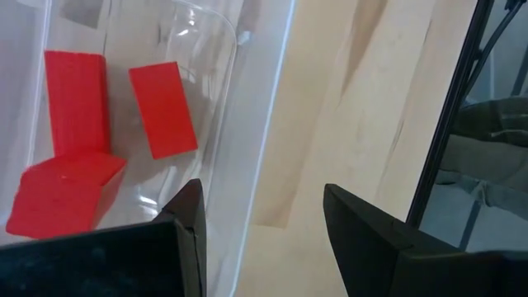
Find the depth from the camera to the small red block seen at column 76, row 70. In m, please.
The camera is separated from the small red block seen at column 76, row 70 by 0.157 metres.
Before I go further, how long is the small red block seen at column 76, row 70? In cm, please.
The maximum extent of the small red block seen at column 76, row 70 is roughly 5.7 centimetres.
